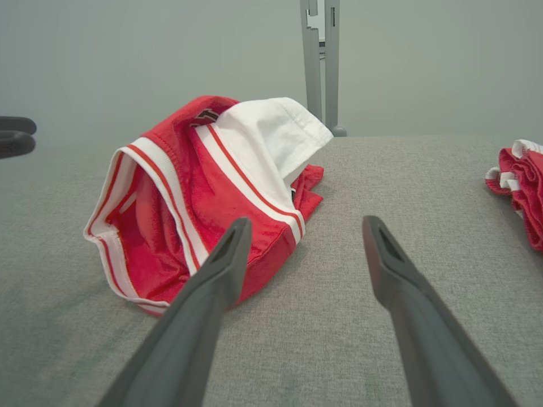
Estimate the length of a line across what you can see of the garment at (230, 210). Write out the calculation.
Actual size ~ 15.1 cm
Edge pixels: (115, 152), (297, 245)
Size in the image = sqrt((297 - 115)**2 + (245 - 152)**2) = 204 px
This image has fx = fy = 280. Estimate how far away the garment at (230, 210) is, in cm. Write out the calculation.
Depth = focal length * actual size / size in the image = 280 * 15.1 / 204 = 20.7 cm
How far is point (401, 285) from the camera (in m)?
0.077
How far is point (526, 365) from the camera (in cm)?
17.0
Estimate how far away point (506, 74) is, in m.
0.613
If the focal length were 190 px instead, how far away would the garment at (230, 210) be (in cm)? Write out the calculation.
Depth = focal length * actual size / size in the image = 190 * 15.1 / 204 = 14.1 cm
